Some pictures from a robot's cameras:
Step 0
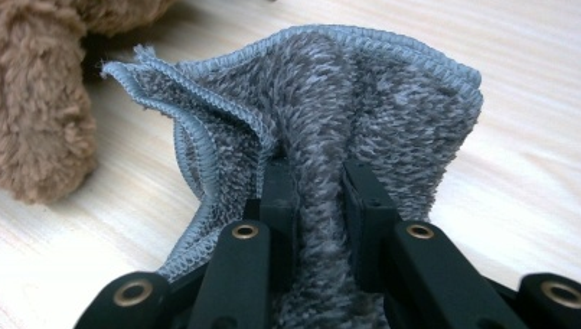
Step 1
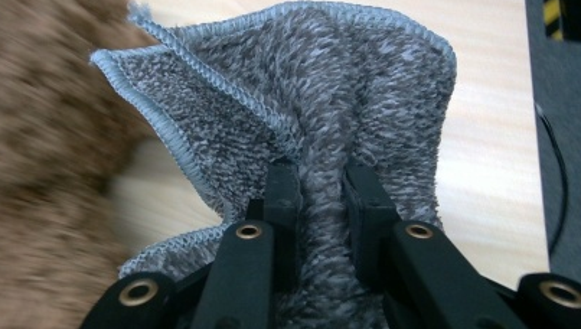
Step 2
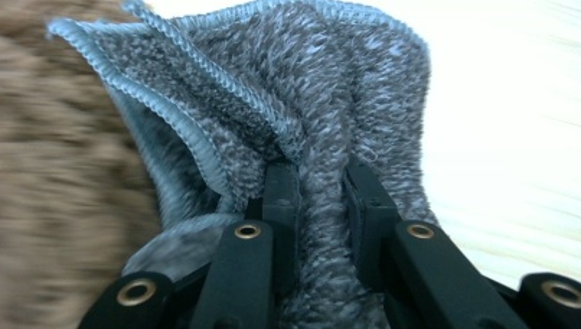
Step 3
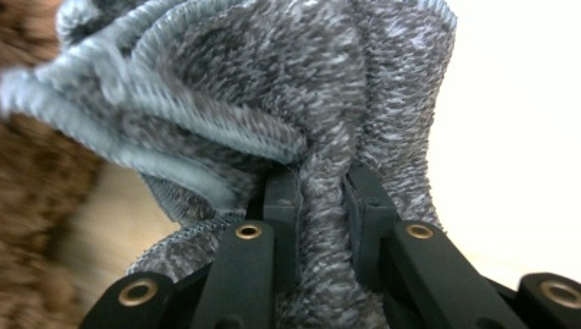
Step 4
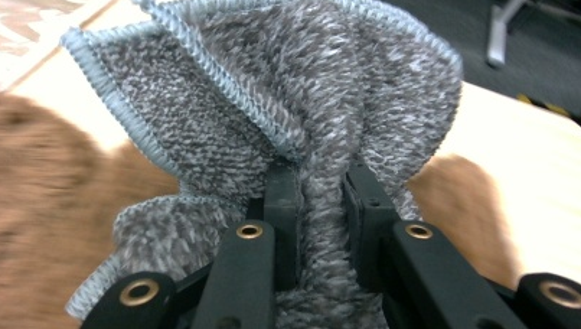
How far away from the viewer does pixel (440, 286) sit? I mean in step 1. Estimated at 5.3 cm.
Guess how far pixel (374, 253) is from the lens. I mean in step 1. The depth is 7.5 cm.
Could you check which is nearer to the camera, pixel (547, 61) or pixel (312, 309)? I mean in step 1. That's pixel (312, 309).
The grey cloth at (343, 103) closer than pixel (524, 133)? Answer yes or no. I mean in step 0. yes
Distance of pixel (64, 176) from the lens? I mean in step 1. Estimated at 17.9 cm.
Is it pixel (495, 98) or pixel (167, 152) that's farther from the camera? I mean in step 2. The more distant is pixel (495, 98).
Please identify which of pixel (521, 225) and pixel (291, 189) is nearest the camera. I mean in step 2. Pixel (291, 189).
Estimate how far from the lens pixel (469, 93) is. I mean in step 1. Pixel (469, 93) sits about 23.6 cm away.
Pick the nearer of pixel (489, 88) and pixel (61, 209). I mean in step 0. Pixel (61, 209) sits closer.
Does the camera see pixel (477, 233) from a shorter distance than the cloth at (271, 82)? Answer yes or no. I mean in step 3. no
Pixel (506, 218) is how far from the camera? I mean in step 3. Maybe 13.0 cm.
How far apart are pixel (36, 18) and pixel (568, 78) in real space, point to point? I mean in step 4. About 207.1 cm, straight-line.
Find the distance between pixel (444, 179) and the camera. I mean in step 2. I'd estimate 17.3 cm.
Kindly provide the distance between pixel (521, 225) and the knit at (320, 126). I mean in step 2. 13.8 cm
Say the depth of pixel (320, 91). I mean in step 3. The camera is 8.8 cm from pixel (320, 91).
